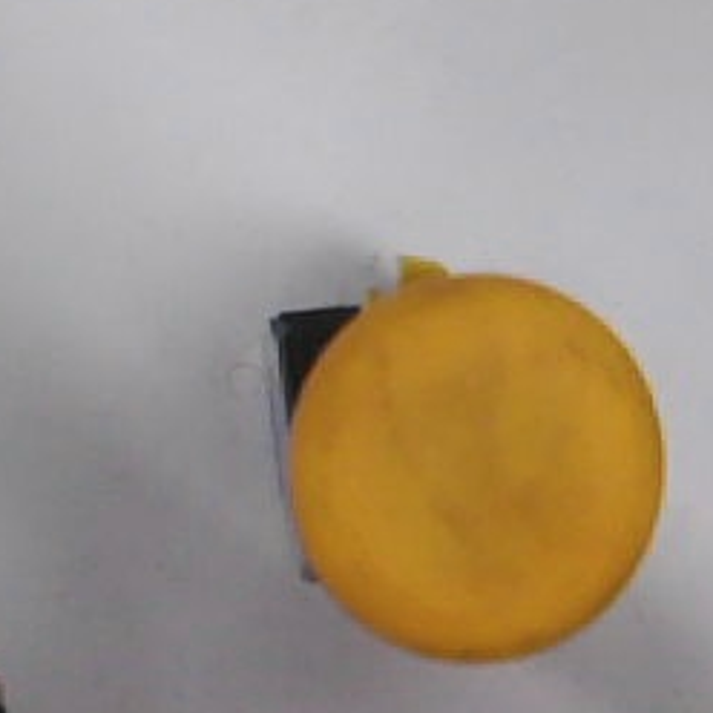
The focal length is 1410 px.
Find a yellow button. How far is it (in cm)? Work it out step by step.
Position in the image: (472, 424)
Opposite edges: (441, 657), (509, 278)
Apparent size = √((509 - 441)² + (657 - 278)²) = 385 px
Actual size ≈ 3.9 cm
Distance = focal length · actual size / apparent size = 1410 · 3.9 / 385 = 14.3 cm
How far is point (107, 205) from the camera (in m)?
0.205
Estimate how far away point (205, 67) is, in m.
0.206
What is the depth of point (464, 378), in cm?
13.9
